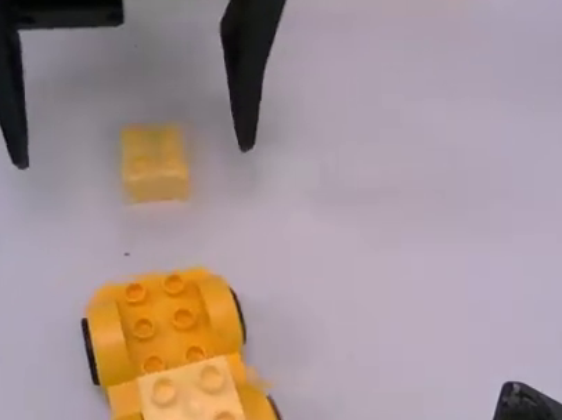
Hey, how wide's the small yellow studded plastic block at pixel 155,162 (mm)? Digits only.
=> 31
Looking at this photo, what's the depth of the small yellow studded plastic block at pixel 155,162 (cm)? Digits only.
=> 26.3
